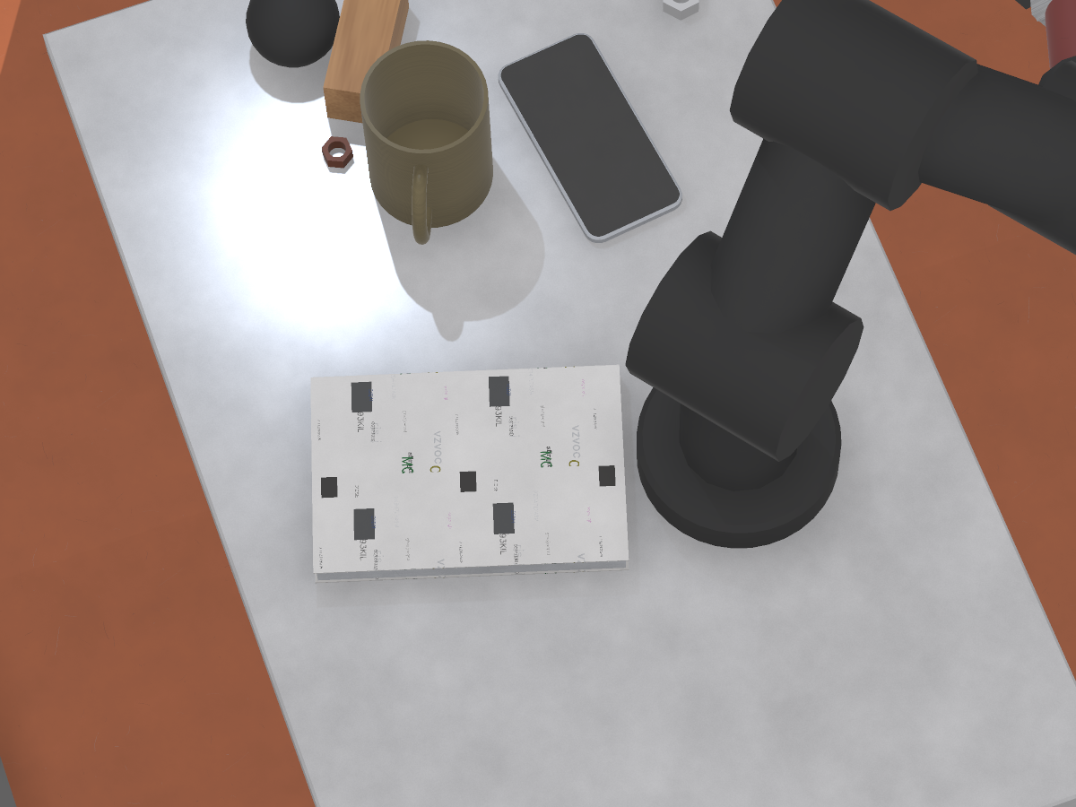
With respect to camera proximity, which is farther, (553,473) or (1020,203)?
(553,473)

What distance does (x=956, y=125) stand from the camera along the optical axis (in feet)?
8.064

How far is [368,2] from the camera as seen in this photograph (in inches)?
111.98

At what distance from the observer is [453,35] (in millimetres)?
2883

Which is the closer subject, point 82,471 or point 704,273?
point 704,273

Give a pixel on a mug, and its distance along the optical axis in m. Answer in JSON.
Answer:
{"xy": [427, 134], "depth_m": 2.846}

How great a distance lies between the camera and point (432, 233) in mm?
2818

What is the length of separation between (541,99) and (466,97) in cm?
7.2

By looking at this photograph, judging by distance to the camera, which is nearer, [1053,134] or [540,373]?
[1053,134]

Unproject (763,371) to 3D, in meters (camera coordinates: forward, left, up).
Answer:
(2.524, -0.142, 0.020)

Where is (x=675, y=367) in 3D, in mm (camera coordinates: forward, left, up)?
(2549, -87, 23)

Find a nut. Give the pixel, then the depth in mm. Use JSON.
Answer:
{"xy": [334, 144], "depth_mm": 2842}

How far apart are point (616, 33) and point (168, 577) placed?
0.777 metres

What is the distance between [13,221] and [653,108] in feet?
2.951

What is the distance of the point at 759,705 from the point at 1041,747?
18.8 centimetres

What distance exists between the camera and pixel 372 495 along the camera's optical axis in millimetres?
2717

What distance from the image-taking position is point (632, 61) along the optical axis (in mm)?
2871

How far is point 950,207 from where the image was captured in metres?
3.553

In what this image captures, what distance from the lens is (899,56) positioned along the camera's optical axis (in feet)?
7.951
